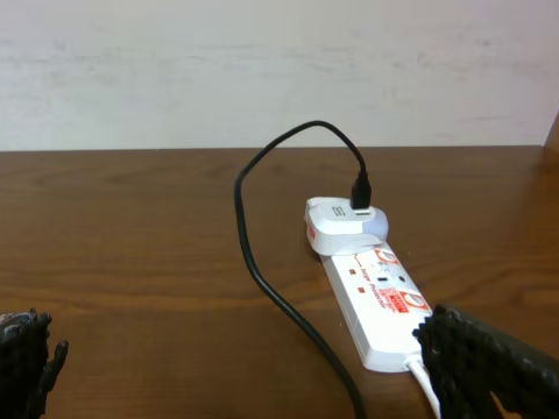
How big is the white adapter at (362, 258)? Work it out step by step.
Actual size ≈ 15.4 cm
Opposite edges: (336, 198), (409, 365)
Size in pixels = √((409 - 336)² + (365 - 198)²) = 182 px
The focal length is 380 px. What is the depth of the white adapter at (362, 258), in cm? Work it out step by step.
Distance = focal length × actual size / size in pixels = 380 × 15.4 / 182 = 32.2 cm
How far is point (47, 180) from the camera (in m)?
0.519
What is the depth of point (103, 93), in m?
0.560
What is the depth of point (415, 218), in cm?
43.8
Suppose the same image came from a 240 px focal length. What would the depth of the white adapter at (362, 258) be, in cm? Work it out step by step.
Distance = focal length × actual size / size in pixels = 240 × 15.4 / 182 = 20.3 cm
